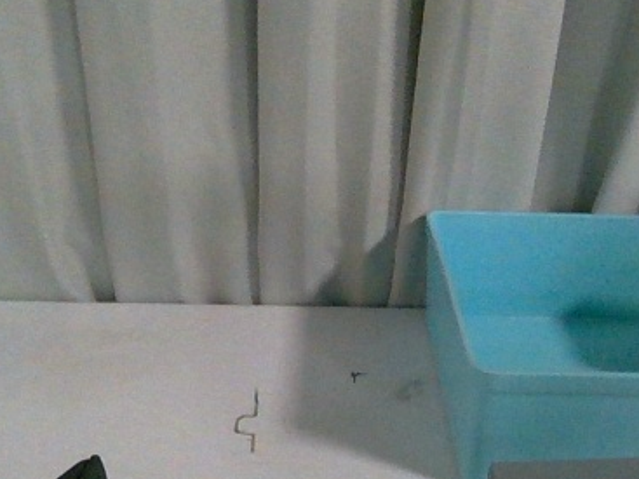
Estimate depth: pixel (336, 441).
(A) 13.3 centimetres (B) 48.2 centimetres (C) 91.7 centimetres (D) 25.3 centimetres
(B) 48.2 centimetres
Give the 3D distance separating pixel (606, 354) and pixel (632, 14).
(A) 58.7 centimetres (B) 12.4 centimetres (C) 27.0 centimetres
(C) 27.0 centimetres
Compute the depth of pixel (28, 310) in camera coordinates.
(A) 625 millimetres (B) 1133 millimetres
(A) 625 millimetres
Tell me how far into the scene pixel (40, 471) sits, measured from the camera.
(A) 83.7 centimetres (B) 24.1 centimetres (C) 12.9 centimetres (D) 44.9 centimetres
(D) 44.9 centimetres
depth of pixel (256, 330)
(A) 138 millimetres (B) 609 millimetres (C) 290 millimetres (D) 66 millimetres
(B) 609 millimetres
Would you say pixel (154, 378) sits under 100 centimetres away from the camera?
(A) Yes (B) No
(A) Yes
